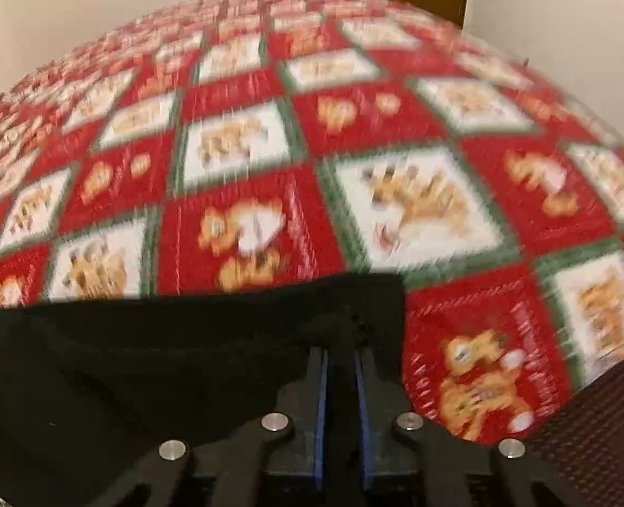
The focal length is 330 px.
I wonder if point (x=302, y=249) is further away from the camera than point (x=534, y=65). (Y/N)
N
Which of point (x=585, y=320) or point (x=274, y=431) is the shorter distance from the camera? Tell me briefly.
Point (x=274, y=431) sits closer.
camera to point (x=177, y=268) distance pls
[inches] Tell me briefly.
Looks like 6.8 inches.
Give the depth of point (x=115, y=237) relative to the camera. [inches] Tell me briefly.
Depth: 7.4 inches.
Distance of point (x=466, y=83) from the lens? [inches] Tell me briefly.
It's roughly 10.8 inches from the lens.
Any idea how far point (x=115, y=237) is from point (x=302, y=249)? [inches] Tell me briefly.
That's roughly 4.9 inches.
Kindly provide the distance between point (x=274, y=431) and point (x=585, y=320). [inches] Tell me briefly.
Approximately 6.9 inches.
